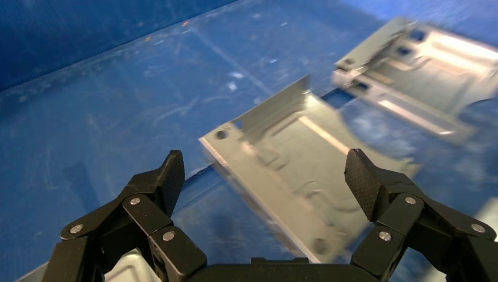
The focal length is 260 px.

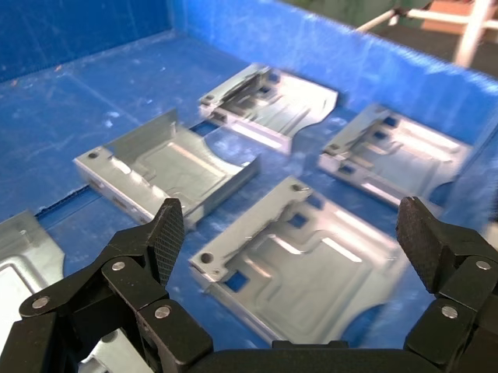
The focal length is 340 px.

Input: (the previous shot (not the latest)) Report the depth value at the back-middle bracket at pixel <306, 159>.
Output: 0.187 m.
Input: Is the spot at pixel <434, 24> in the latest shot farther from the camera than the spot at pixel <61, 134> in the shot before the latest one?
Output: Yes.
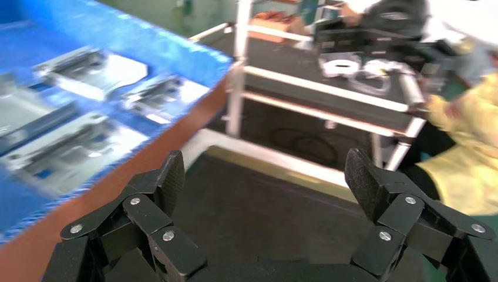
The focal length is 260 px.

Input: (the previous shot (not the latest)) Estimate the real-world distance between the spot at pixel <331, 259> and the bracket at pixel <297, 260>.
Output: 0.025 m.
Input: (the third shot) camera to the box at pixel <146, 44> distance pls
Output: 0.457 m.
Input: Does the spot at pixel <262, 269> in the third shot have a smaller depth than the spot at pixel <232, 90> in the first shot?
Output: Yes.
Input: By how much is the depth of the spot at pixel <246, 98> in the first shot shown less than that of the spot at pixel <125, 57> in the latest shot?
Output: 0.254 m.
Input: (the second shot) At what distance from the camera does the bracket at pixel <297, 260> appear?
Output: 0.247 m.
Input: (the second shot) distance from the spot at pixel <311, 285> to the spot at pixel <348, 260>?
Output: 0.036 m.
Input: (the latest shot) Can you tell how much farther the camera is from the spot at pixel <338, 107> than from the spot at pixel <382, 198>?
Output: 0.936 m.
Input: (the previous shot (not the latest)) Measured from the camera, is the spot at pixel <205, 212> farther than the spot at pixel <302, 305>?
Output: Yes.
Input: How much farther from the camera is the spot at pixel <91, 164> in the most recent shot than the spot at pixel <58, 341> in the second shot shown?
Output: 0.205 m.
